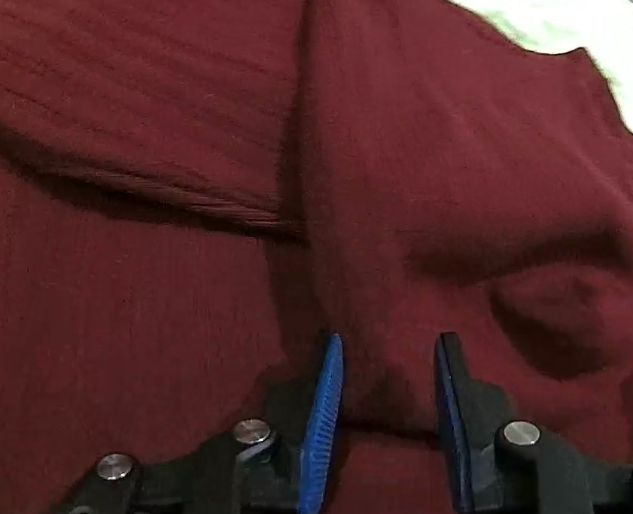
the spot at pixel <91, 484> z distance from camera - 71 mm
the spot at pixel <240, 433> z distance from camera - 83 mm
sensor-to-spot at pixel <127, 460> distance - 78 mm
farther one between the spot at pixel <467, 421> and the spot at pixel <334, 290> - The spot at pixel <334, 290>
